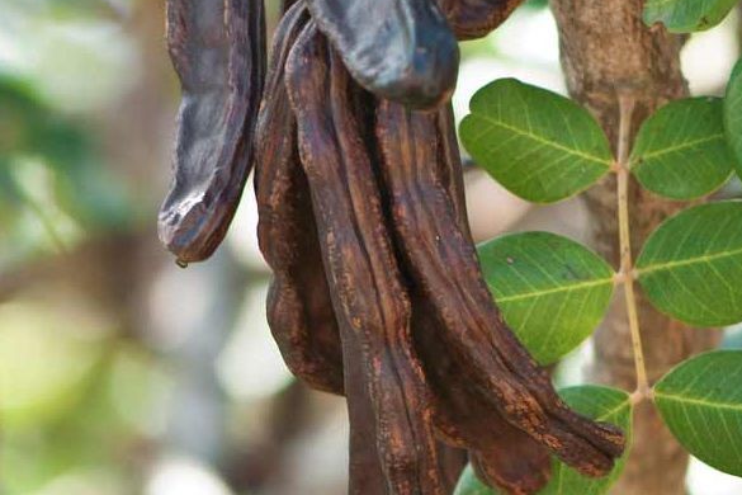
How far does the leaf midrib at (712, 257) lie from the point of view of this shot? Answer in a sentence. The distance from the camera to the leaf midrib at (712, 257) comes out to 0.61 m.
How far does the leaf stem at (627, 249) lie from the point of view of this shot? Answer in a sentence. The distance from the camera to the leaf stem at (627, 249) comes out to 0.63 m.
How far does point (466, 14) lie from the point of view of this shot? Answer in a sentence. The distance from the camera to point (466, 14) comes out to 0.62 m.
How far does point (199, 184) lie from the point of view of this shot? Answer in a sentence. The distance from the camera to point (199, 184) comes out to 0.57 m.
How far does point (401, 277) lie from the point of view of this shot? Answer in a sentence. The distance from the camera to point (401, 277) comes out to 0.55 m.
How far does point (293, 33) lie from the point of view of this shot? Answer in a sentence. The distance from the camera to point (293, 33) comes out to 0.56 m.
